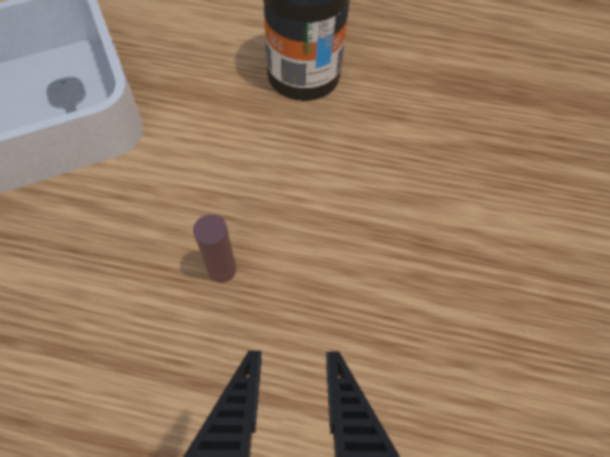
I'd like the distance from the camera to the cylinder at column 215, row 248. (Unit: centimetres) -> Close to 27.9 cm.
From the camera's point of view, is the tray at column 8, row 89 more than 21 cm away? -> yes
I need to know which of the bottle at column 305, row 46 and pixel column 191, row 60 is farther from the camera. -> My answer is pixel column 191, row 60.
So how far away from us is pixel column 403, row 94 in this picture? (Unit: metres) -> Maybe 0.399 m.
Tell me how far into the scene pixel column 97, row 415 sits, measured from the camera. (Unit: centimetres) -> The camera is 28.7 cm from pixel column 97, row 415.
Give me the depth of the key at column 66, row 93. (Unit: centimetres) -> It's about 38.3 cm away.
